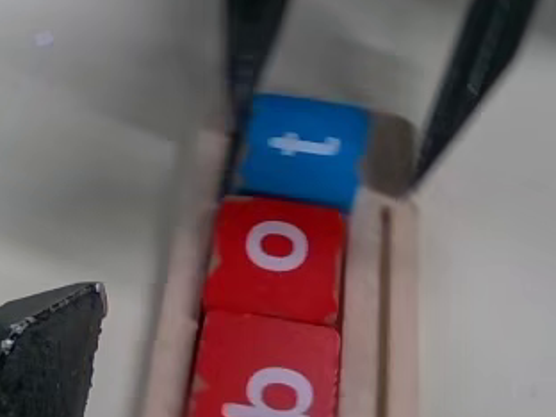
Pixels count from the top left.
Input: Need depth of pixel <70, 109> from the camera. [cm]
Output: roughly 19.3cm
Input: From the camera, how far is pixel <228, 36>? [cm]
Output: roughly 17.8cm
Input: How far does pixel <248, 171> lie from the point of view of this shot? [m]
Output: roughly 0.173m
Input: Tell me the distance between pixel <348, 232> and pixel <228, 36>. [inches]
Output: roughly 2.2in
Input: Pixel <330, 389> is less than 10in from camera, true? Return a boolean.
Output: true
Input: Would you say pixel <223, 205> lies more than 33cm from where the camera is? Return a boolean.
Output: false
